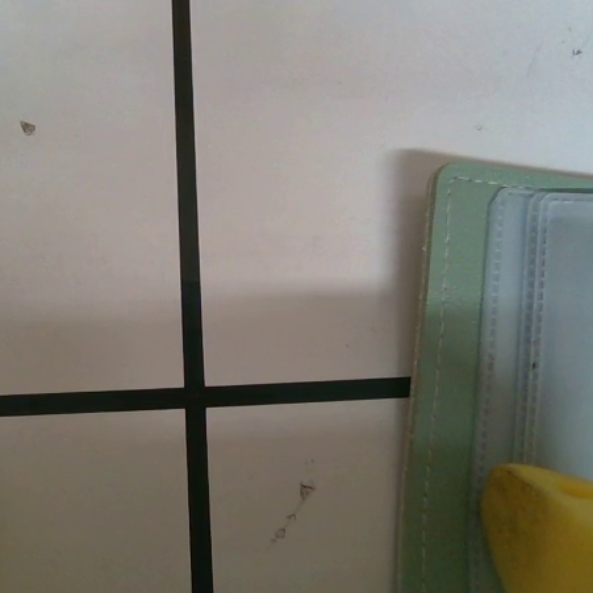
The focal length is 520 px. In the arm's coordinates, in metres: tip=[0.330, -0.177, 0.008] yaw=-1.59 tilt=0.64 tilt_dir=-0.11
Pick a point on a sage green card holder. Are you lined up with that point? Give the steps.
Sage green card holder: pixel (527, 376)
Spot straight below the gripper: (226, 486)
Gap right in the image ≈ 0.059 m
Gap up in the image ≈ 0.020 m
Image right, in the arm's axes = (cos(yaw), sin(yaw)) = (cos(-1.59), sin(-1.59)) = (-0.019, -1.000)
Image up, in the arm's axes = (-sin(yaw), cos(yaw)) = (1.000, -0.019)
Move = gap right × image right + gap up × image up = 0.059 × (-0.019, -1.000) + 0.020 × (1.000, -0.019) = (0.019, -0.059) m
New position = tip + move = (0.330, -0.177) + (0.019, -0.059) = (0.349, -0.236) m
Length of the move = √(0.019² + (-0.059)²) = 0.062 m
Lined up (within 0.02 m)? 0.062 ≥ 0.02, so no
